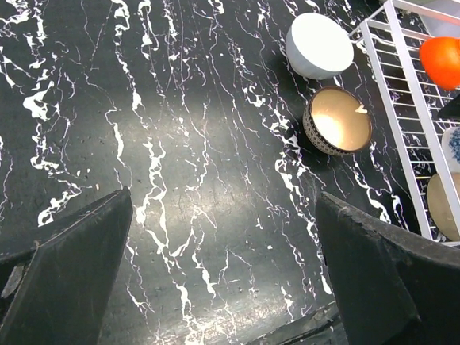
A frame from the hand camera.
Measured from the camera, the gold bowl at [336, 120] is 511 millimetres away.
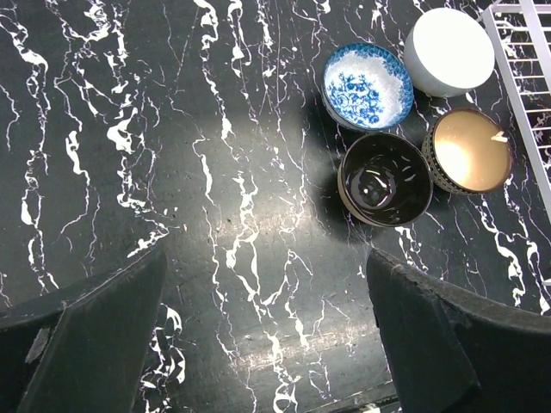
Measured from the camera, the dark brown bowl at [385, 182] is 421 millimetres away.
